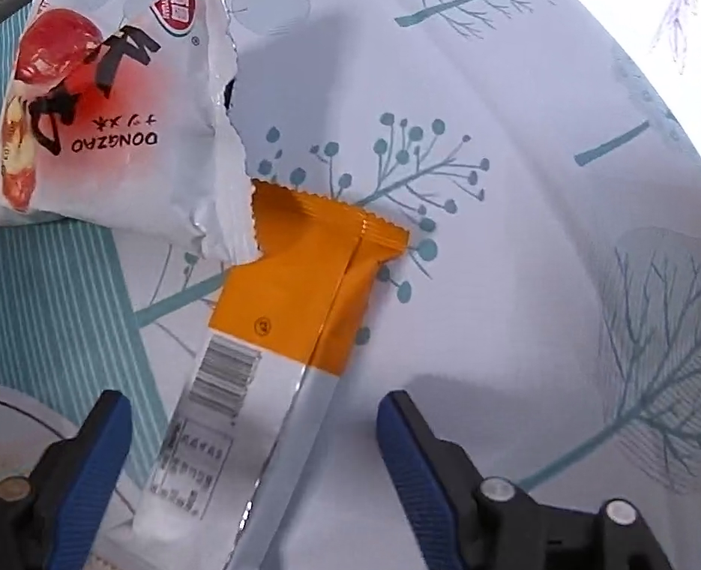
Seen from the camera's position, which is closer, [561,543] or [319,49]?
[561,543]

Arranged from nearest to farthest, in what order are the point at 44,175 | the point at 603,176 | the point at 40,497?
the point at 40,497 < the point at 44,175 < the point at 603,176

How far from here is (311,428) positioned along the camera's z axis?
124 millimetres

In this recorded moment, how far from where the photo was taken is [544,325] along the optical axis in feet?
0.443

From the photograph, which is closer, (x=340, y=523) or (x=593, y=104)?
(x=340, y=523)

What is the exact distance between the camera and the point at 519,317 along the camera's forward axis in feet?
0.446

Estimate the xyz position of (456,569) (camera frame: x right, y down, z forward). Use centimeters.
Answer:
(2.1, 4.9, 6.8)

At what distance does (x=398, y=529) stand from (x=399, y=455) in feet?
0.125

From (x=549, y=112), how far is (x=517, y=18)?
49 millimetres

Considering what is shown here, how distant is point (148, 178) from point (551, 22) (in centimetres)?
17.3

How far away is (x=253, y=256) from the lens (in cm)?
12.1

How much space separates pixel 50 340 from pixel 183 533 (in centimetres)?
8.7

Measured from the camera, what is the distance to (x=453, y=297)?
0.454 ft

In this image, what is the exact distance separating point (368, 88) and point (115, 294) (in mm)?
116

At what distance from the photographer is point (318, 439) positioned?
130mm

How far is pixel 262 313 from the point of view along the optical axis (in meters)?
0.120

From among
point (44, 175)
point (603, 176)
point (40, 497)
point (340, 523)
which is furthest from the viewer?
point (603, 176)

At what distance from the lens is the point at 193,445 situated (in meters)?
0.112

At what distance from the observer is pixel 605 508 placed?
0.246 ft

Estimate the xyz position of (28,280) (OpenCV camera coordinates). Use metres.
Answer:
(-0.123, -0.001, 0.145)

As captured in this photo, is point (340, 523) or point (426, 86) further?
point (426, 86)

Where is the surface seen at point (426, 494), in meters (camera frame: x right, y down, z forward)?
(0.017, 0.042, 0.086)

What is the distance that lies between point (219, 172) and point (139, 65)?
0.038 metres
